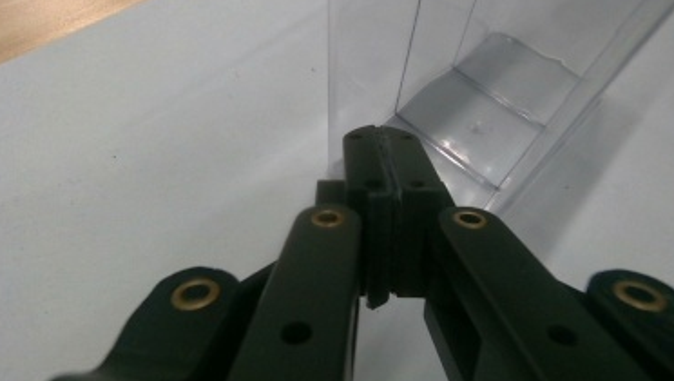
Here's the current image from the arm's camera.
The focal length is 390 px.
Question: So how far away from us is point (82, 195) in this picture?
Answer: About 14.4 centimetres

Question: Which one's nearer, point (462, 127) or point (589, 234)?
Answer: Point (589, 234)

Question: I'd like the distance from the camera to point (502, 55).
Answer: About 18.8 centimetres

